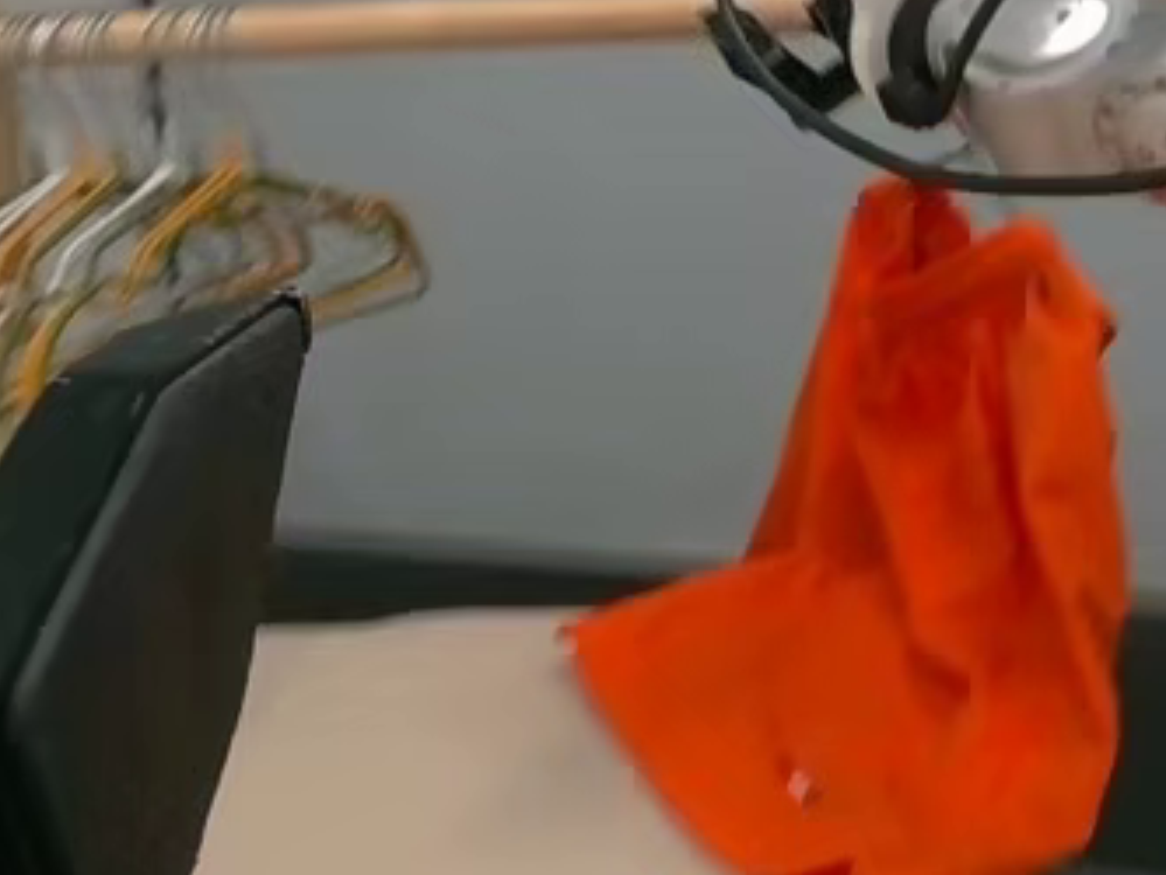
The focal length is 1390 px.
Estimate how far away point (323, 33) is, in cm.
69.3
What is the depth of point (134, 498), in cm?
7.1
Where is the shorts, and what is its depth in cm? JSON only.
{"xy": [919, 582], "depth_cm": 60.4}
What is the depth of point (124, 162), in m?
0.73
